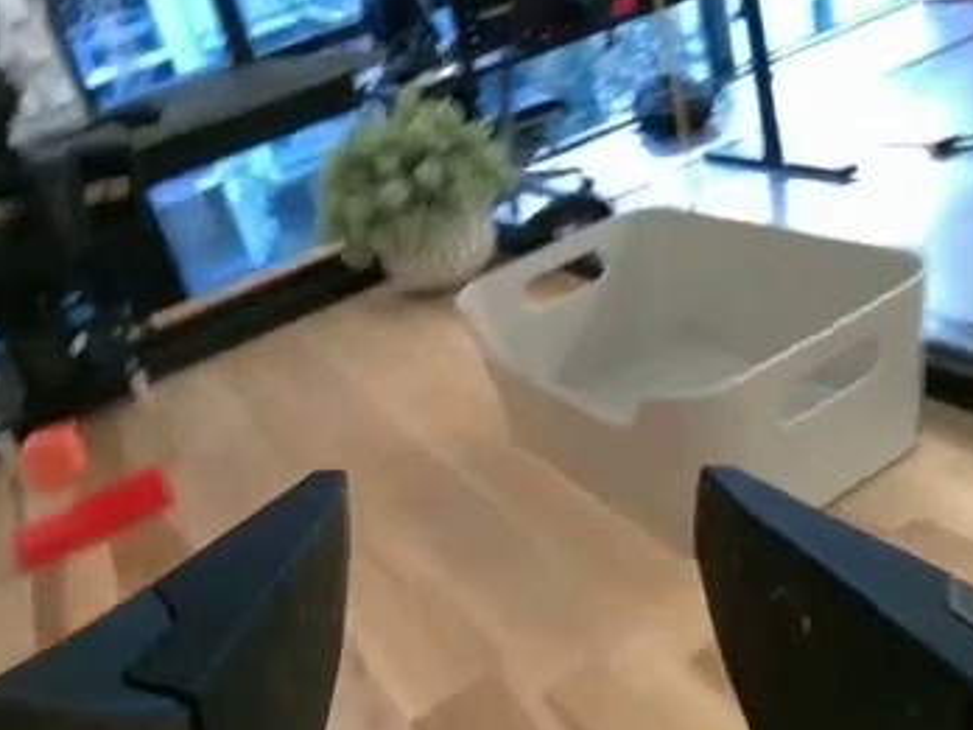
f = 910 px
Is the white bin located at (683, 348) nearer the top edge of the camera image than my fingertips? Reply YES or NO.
YES
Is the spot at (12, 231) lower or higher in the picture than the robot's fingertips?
higher
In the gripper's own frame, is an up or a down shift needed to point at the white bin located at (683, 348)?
down
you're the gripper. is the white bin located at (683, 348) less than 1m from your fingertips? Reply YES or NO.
YES
